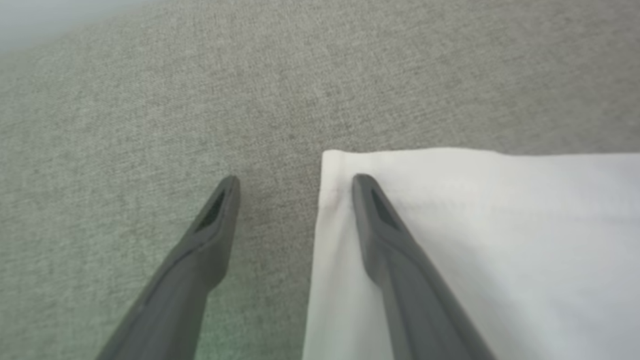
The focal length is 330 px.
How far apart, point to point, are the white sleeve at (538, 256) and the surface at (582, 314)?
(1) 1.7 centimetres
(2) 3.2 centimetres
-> (1)
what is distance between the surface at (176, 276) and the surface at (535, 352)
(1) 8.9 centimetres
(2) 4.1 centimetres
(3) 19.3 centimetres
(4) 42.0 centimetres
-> (1)
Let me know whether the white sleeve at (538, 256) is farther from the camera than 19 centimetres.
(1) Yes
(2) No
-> (2)
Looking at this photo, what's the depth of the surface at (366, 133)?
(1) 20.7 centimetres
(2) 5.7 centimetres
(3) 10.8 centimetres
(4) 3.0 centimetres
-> (3)
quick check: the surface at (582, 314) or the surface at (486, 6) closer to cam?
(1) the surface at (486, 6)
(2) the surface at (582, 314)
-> (2)
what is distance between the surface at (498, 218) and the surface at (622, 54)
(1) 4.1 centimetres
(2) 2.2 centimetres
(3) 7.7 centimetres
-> (3)
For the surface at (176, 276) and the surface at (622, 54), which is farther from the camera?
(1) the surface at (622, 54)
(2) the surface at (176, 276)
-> (1)
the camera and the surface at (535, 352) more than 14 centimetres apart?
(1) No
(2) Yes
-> (1)
